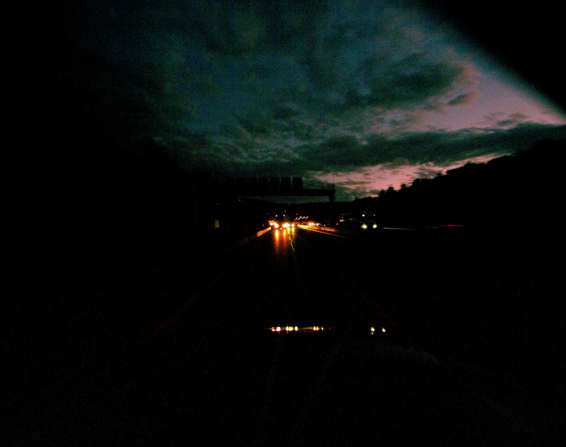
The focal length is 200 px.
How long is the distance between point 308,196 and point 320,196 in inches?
77.2

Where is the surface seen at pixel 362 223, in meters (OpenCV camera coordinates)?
(15.51, -0.39, 39.16)

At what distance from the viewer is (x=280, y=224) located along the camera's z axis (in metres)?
48.3

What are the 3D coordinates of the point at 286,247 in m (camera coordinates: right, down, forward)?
(0.15, 1.43, 13.08)

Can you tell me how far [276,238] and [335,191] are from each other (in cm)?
1460

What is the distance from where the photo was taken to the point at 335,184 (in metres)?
30.8

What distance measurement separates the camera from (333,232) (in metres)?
21.9

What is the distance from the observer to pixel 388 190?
6957 centimetres

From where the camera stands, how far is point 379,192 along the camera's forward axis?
250 feet

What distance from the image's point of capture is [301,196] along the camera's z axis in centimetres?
3131

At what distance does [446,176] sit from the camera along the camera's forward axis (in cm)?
4912

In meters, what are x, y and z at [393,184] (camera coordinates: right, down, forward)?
(37.86, -14.34, 68.90)

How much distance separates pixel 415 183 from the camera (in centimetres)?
6097

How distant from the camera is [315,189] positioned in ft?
101
